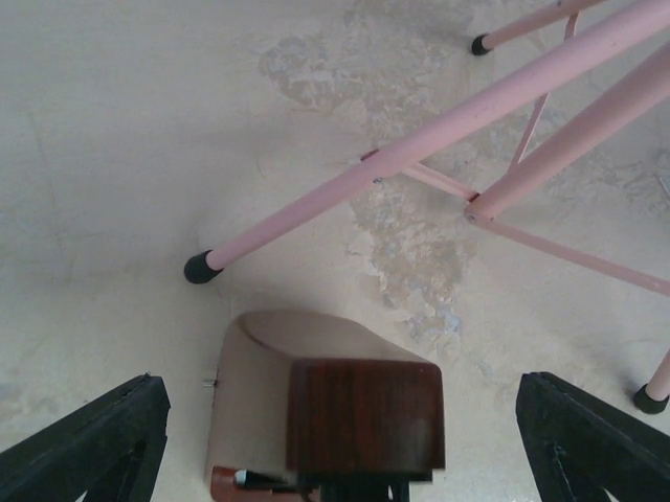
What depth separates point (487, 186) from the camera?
37.0 centimetres

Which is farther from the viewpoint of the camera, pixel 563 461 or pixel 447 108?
pixel 447 108

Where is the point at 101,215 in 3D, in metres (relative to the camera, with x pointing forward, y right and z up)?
(0.286, -0.166, 0.026)

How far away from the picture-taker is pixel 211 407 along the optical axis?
0.865 feet

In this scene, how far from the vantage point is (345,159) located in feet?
1.13

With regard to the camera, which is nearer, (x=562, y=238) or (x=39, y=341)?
(x=39, y=341)

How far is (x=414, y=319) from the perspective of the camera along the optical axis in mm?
314

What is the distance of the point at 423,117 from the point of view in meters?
0.38

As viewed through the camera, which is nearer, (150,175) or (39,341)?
(39,341)

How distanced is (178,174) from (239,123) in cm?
6.6

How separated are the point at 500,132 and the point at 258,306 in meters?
0.28

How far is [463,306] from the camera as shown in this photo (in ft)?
1.07

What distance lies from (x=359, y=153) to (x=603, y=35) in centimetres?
22.6

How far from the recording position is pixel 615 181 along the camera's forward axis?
409 mm

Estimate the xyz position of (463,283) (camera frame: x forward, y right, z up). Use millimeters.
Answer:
(333, 103, -26)

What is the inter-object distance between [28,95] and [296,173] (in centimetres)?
20.6

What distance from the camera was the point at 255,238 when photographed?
0.791 feet
